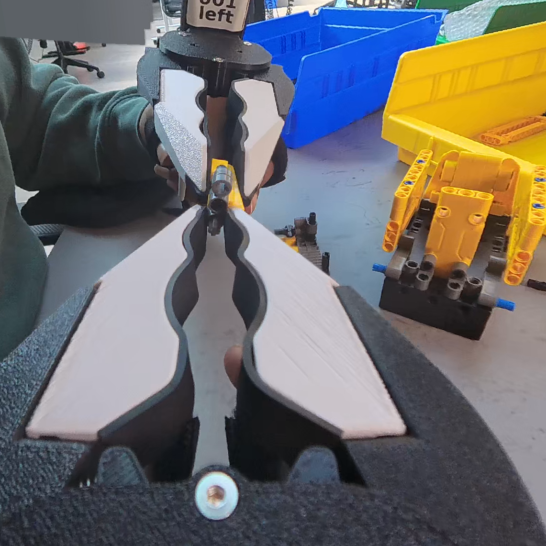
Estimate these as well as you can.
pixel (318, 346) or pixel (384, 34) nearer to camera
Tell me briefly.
Pretty sure it's pixel (318, 346).

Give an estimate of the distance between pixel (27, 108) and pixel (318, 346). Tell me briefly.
15 inches or so.

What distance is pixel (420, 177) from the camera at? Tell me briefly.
About 10 inches from the camera.

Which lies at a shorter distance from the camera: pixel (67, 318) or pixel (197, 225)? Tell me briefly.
Pixel (67, 318) is closer to the camera.

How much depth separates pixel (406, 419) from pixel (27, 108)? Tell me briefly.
It's 10 inches deeper.

